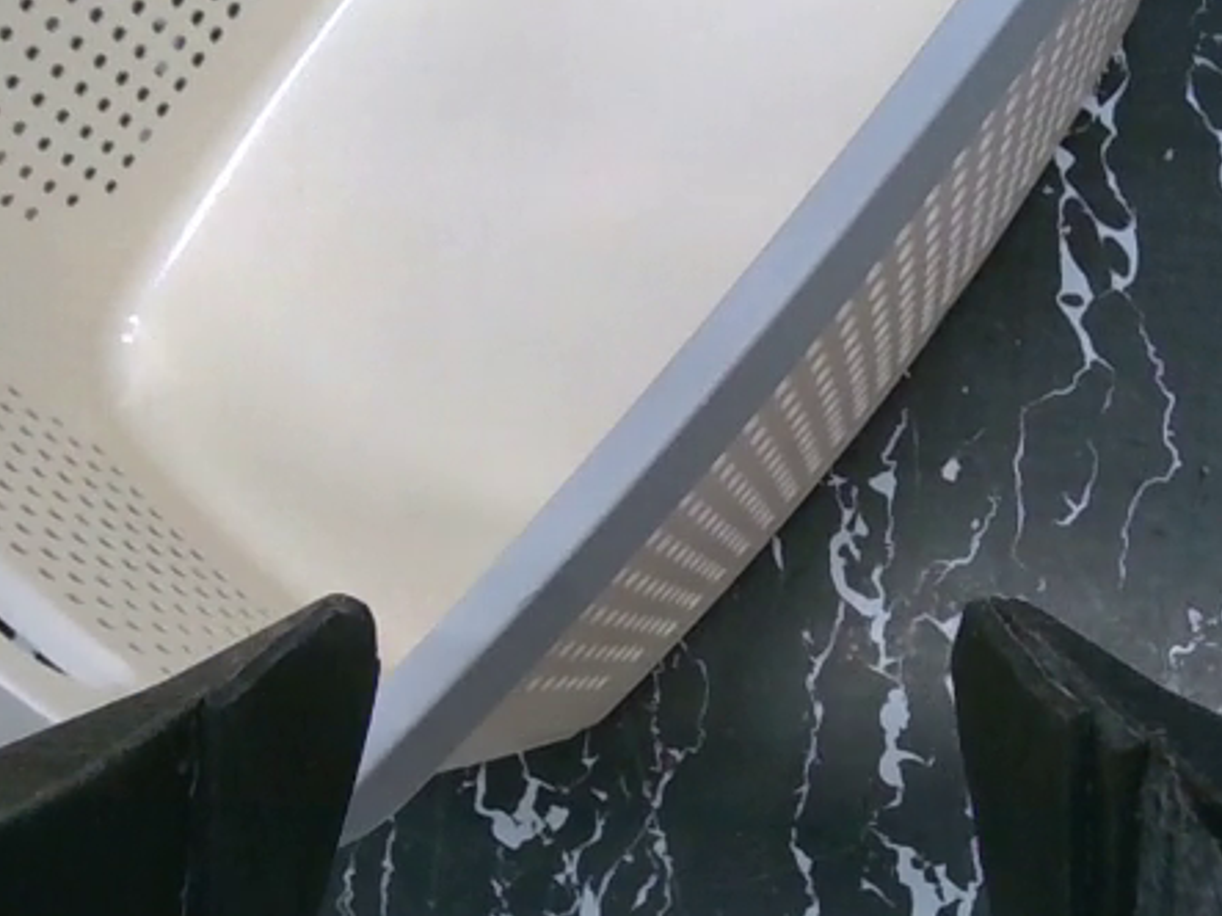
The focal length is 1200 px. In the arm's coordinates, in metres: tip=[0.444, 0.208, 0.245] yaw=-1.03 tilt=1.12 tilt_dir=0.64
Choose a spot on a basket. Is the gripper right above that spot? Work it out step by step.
Basket: pixel (332, 202)
Where the gripper would land: (834, 702)
Gap right in the image ≈ -0.170 m
Gap up in the image ≈ 0.175 m
Image right, in the arm's axes = (cos(yaw), sin(yaw)) = (cos(-1.03), sin(-1.03)) = (0.515, -0.857)
Image up, in the arm's axes = (-sin(yaw), cos(yaw)) = (0.857, 0.515)
Move = gap right * image right + gap up * image up = -0.170 * (0.515, -0.857) + 0.175 * (0.857, 0.515) = (0.062, 0.236) m
New position = tip + move = (0.444, 0.208) + (0.062, 0.236) = (0.506, 0.444) m
Distance to move = sqrt(0.062^2 + 0.236^2) = 0.244 m
Lined up (within 0.02 m)? 0.244 >= 0.02, so no
